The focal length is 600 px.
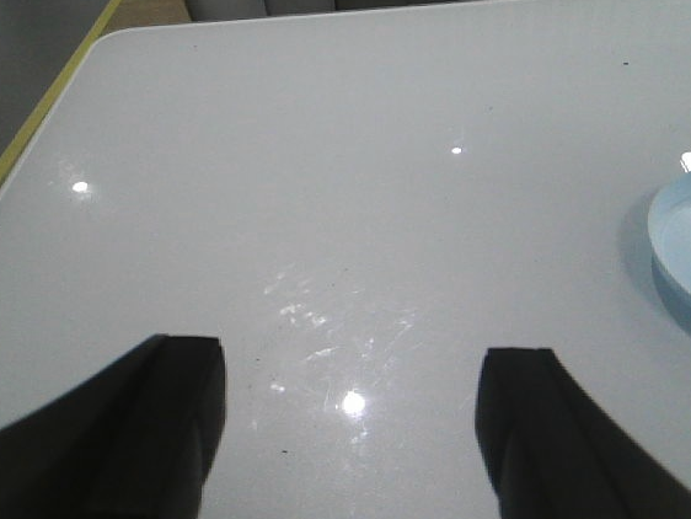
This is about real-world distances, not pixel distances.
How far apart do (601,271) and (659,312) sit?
48 millimetres

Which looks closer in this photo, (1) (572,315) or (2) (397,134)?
(1) (572,315)

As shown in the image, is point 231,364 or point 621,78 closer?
point 231,364

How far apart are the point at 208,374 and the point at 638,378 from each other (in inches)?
13.69

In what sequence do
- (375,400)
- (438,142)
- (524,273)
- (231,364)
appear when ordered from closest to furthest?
(375,400), (231,364), (524,273), (438,142)

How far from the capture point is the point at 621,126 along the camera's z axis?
558 mm

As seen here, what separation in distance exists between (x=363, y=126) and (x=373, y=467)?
353mm

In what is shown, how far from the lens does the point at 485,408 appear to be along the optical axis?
4.31 inches

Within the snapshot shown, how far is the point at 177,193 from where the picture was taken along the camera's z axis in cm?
55.3

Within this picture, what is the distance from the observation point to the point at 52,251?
0.514 metres

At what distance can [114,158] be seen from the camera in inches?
23.68

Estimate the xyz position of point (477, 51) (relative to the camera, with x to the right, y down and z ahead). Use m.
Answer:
(0.150, -0.237, 0.679)

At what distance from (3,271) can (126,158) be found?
0.159 meters

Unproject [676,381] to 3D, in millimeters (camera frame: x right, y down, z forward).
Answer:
(205, 75, 374)

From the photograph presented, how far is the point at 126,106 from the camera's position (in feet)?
2.193

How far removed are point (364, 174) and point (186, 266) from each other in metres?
0.178

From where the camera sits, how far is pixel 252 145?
59.5 cm

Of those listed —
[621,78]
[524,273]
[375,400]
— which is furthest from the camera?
[621,78]

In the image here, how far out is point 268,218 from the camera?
0.517 metres

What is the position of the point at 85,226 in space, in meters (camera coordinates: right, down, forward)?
(-0.227, -0.029, 0.533)

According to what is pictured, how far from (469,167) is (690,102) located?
0.231 metres

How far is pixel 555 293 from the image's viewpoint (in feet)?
1.413

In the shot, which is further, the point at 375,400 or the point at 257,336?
the point at 257,336
